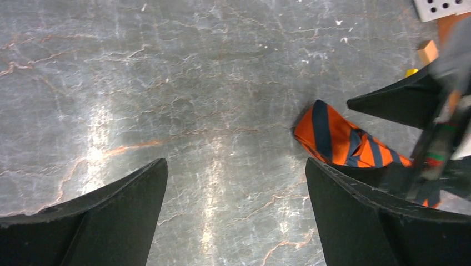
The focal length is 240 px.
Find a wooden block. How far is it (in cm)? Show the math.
Position in the image: (427, 51)
Edges: (419, 56), (436, 48)
Apparent size = √((436 − 419)² + (56 − 48)²) = 19 px
Actual size ≈ 2.9 cm
Distance from the camera = focal length × actual size / apparent size = 240 × 2.9 / 19 = 36.6 cm
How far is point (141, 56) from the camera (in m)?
0.23
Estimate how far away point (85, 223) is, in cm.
6.9
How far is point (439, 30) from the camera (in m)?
0.40
